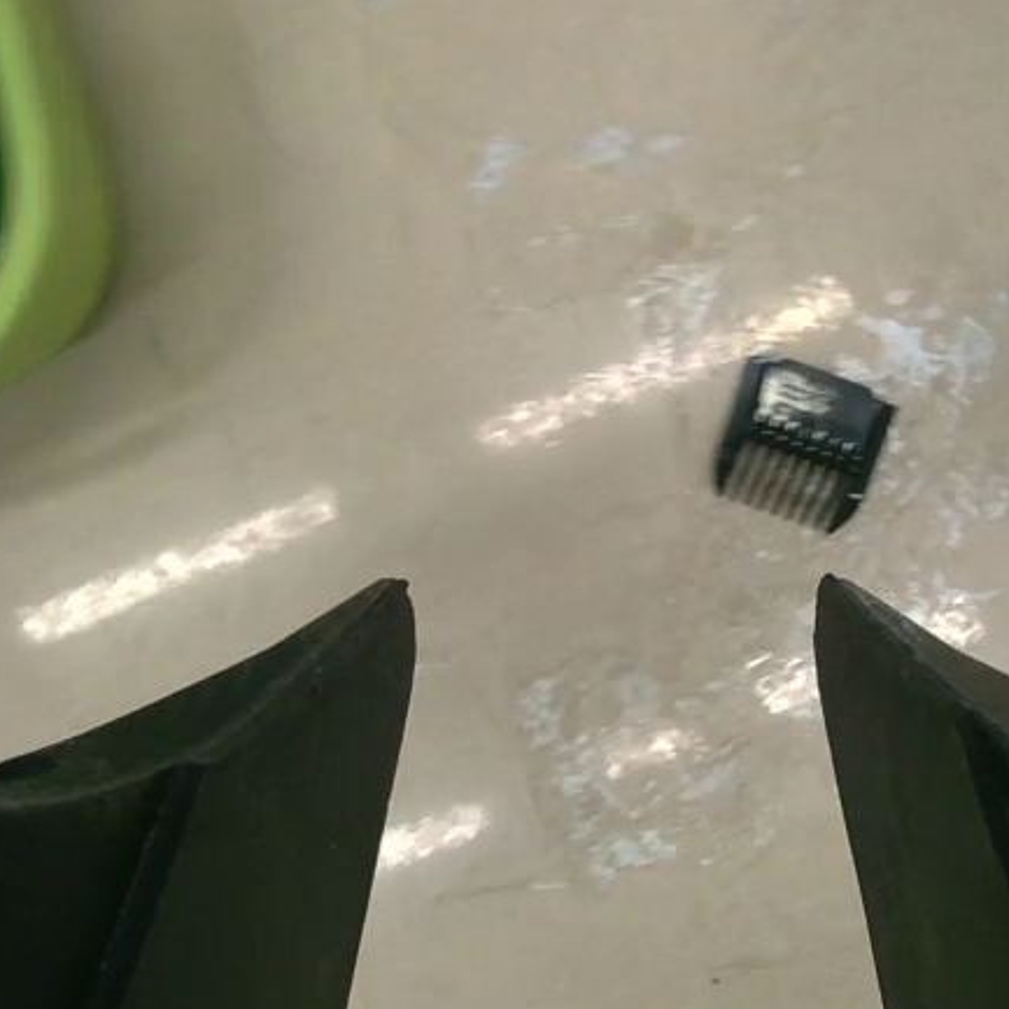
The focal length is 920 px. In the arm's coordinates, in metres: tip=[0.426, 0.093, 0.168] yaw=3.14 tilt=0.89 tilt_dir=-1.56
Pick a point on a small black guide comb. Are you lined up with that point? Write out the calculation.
Small black guide comb: pixel (807, 446)
Going straight down, the gripper lands at: (627, 550)
Offset right in the picture ≈ 0.058 m
Offset up in the picture ≈ 0.033 m
Picture right, in the arm's axes = (cos(yaw), sin(yaw)) = (cos(3.14), sin(3.14)) = (-1.000, 0.002)
Picture up, in the arm's axes = (-sin(yaw), cos(yaw)) = (-0.002, -1.000)
Move = offset right × picture right + offset up × picture up = 0.058 × (-1.000, 0.002) + 0.033 × (-0.002, -1.000) = (-0.058, -0.033) m
Goal = tip + move = (0.426, 0.093) + (-0.058, -0.033) = (0.368, 0.060) m
Length of the move = √((-0.058)² + (-0.033)²) = 0.067 m
Lined up (within 0.02 m)? 0.067 ≥ 0.02, so no
